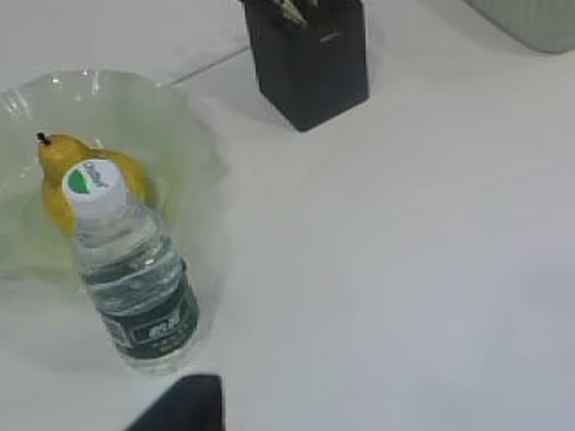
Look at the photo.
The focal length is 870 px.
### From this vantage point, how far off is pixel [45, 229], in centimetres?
70.9 centimetres

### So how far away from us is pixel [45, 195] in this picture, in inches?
26.5 inches

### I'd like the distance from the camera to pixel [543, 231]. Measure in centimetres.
65.0 centimetres

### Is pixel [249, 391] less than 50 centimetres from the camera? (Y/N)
N

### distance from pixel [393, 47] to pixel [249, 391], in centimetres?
36.9 centimetres

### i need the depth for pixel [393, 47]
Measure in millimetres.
809 millimetres

